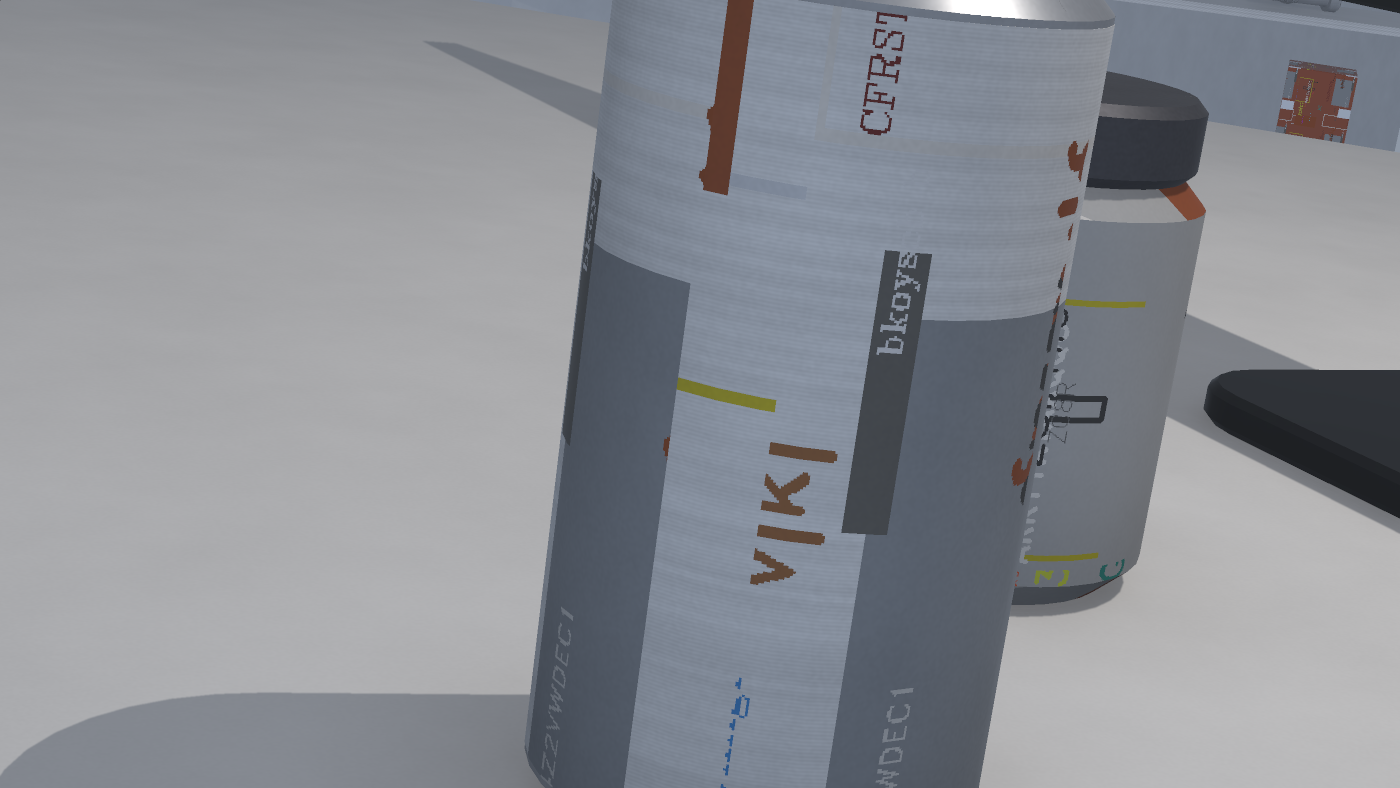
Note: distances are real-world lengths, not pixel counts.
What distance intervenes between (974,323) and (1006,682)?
0.118 m

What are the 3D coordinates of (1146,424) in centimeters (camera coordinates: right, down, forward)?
(8.3, 0.6, 41.7)

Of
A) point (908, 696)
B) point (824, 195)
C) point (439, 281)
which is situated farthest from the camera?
point (439, 281)

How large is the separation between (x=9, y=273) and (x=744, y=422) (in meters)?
0.331

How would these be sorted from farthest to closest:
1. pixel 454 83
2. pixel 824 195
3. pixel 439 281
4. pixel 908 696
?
1. pixel 454 83
2. pixel 439 281
3. pixel 908 696
4. pixel 824 195

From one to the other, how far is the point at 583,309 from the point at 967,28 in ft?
0.215

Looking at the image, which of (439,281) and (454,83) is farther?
(454,83)

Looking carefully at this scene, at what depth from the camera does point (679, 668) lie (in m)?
0.291

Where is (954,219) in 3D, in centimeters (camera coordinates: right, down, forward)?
(3.1, -2.1, 27.5)

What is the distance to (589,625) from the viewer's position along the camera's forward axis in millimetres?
299

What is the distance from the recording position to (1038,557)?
0.411 metres

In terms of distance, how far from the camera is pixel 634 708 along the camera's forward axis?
0.295 meters

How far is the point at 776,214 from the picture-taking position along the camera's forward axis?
273 mm

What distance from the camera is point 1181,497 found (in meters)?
0.503

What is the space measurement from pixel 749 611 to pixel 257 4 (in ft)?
2.973

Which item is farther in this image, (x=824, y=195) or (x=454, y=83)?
(x=454, y=83)

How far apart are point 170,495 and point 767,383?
17.7 centimetres

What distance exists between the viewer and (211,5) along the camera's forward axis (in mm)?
1106

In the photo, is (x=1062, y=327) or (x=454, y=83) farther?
(x=454, y=83)

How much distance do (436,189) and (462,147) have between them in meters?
0.085

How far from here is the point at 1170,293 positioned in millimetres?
410

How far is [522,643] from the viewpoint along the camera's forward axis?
14.60 inches

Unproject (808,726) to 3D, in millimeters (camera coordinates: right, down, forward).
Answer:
(14, 43, 290)
